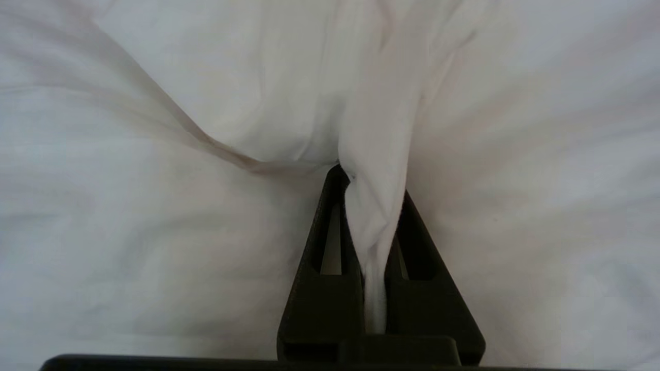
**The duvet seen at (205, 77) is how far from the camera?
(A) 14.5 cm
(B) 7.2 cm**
(A)

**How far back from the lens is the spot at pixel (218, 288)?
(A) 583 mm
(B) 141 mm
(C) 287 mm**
(B)

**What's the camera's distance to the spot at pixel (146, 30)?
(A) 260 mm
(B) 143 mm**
(B)

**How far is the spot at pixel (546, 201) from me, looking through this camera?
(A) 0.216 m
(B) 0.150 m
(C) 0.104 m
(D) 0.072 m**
(B)

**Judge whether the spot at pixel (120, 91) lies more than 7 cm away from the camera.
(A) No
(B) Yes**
(B)

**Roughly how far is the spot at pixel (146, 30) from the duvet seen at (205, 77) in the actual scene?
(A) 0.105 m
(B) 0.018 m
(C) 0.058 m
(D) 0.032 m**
(D)

